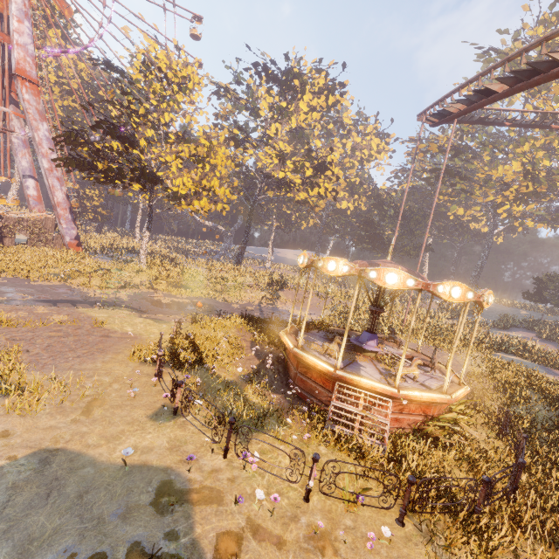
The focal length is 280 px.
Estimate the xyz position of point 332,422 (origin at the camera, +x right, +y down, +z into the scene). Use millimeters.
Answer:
(1675, 4527, 8859)

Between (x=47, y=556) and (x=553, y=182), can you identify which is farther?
(x=553, y=182)

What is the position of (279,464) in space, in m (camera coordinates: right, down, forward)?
(-0.01, 4.45, 6.74)

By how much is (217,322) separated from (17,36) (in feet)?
103

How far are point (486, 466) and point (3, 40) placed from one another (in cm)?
4296

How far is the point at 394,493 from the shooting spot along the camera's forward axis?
20.9 ft

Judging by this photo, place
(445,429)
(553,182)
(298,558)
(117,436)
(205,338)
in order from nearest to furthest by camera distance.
(298,558)
(117,436)
(445,429)
(205,338)
(553,182)

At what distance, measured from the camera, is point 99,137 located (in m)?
18.6

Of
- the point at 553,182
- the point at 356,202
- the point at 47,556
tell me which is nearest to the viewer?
the point at 47,556

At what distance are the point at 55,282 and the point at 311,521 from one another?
22.8m

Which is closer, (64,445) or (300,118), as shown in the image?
(64,445)

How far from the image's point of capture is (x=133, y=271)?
79.8 ft

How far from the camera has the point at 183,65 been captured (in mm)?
22281

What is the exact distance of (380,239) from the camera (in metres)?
48.7

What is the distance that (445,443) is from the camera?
30.8ft

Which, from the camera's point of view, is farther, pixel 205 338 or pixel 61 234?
pixel 61 234

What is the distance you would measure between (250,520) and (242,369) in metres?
6.21

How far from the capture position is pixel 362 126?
51750 mm

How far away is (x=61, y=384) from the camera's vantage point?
25.7 feet

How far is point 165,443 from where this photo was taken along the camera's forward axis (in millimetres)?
6562

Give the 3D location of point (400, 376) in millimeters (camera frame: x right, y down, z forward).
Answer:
(4288, 3452, 9906)

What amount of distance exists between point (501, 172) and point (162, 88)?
38.6 m

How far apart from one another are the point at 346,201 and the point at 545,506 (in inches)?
2173
